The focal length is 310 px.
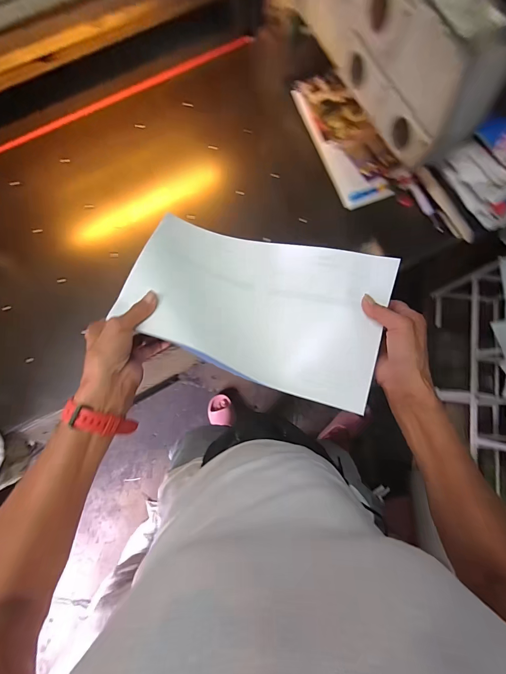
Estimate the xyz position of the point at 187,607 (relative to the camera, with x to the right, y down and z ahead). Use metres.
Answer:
(-0.042, 0.171, 0.193)

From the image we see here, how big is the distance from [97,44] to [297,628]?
850mm

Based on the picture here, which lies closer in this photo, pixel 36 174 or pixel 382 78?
pixel 382 78

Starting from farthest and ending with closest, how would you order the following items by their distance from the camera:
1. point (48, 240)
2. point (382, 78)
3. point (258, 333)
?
1. point (48, 240)
2. point (382, 78)
3. point (258, 333)

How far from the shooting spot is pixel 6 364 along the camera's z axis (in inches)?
24.13

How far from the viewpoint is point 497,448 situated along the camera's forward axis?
1.405 m

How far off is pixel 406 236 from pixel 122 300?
58.9cm

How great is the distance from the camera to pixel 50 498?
0.304m

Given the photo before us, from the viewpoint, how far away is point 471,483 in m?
0.339

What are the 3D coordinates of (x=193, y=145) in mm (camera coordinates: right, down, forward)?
(-139, -448, 717)

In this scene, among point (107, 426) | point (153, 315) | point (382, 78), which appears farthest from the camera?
point (382, 78)

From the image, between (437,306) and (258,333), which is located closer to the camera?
(258,333)

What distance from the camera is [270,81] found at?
61.9 centimetres

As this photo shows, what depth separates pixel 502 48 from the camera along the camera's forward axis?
0.389 meters

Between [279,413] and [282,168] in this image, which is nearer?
[282,168]

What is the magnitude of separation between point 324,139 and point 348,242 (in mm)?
229

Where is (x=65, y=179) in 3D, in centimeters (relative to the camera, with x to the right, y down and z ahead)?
(-39.9, -33.5, 65.1)

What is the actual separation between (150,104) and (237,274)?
51.2 cm

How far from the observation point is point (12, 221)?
24.97 inches

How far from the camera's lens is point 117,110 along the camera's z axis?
64.8 centimetres

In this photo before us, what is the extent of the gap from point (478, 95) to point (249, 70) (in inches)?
16.70

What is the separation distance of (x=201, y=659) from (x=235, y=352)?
0.988ft

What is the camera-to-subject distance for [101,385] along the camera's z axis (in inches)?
12.86
